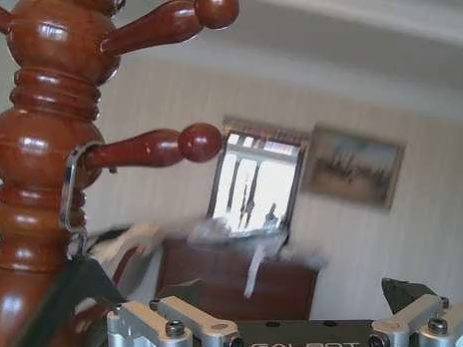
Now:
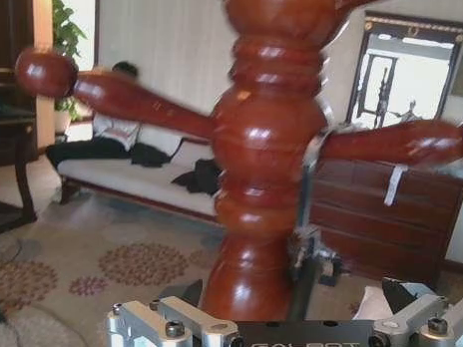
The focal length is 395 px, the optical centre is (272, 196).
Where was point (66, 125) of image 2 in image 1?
out of view
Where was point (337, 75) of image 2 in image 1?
[199, 172]
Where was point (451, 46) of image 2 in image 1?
[297, 152]
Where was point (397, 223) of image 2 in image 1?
[259, 313]
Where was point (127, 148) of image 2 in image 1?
out of view
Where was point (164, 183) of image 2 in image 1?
out of view
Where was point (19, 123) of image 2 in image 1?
out of view
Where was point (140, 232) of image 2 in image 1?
out of view
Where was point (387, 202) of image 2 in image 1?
[248, 292]
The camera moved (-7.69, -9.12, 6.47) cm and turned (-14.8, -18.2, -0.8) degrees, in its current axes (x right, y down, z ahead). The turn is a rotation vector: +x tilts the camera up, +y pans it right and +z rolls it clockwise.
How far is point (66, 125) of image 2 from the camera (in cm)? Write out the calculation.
Same point in image 1: out of view, so can't triangulate
Depth ~ 503.8 cm
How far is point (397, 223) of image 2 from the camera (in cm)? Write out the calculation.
Same point in image 1: (259, 313)
Lens distortion: small
Without the rotation = (259, 313) rotated by (14.8, 18.2, 0.8) degrees = (385, 210)
Disparity in y = 210 - 223 = -13 px
Pixels from centre = 210 - 196 = 14 px
Depth = (focal length * move down - pixels from centre * move ahead) / disparity = (395 * (-9.12) - 14 * 6.47) / (-13) = (-3602.4 - 90.58) / (-13) = -3692.98 / (-13) = 284.1 cm
